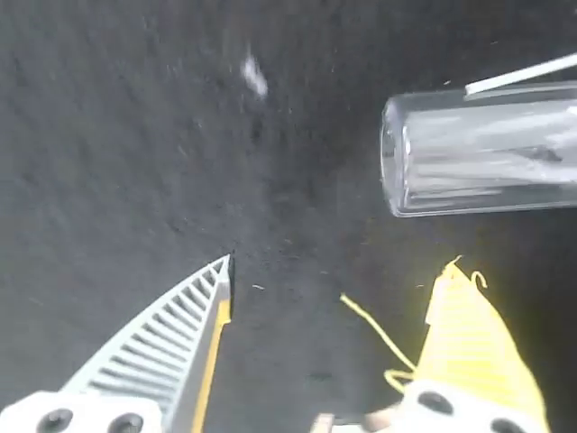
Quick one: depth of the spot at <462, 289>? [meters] About 0.114 m.
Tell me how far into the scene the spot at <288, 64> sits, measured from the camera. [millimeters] Approximately 166 mm.
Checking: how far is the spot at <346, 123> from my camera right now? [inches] Close to 6.7 in.
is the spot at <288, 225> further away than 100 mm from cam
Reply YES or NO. YES
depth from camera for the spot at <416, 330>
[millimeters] It's roughly 188 mm from the lens.
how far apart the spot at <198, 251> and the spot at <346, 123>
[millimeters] The distance is about 88 mm.
